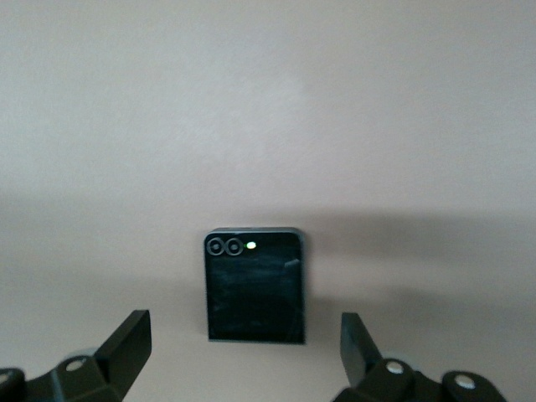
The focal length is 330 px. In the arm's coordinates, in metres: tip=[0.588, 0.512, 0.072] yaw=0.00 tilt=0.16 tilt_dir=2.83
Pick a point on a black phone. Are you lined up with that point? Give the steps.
Black phone: at (254, 264)
Going straight down, the gripper lands at: (268, 278)
Error right in the image ≈ -0.011 m
Error up in the image ≈ 0.010 m
Image right, in the arm's axes = (cos(yaw), sin(yaw)) = (cos(0.00), sin(0.00)) = (1.000, 0.000)
Image up, in the arm's axes = (-sin(yaw), cos(yaw)) = (0.000, 1.000)
Move = error right × image right + error up × image up = -0.011 × (1.000, 0.000) + 0.010 × (0.000, 1.000) = (-0.011, 0.010) m
New position = tip + move = (0.588, 0.512) + (-0.011, 0.010) = (0.577, 0.522) m
Length of the move = √((-0.011)² + 0.010²) = 0.015 m
Lined up (within 0.02 m)? 0.015 < 0.02, so yes
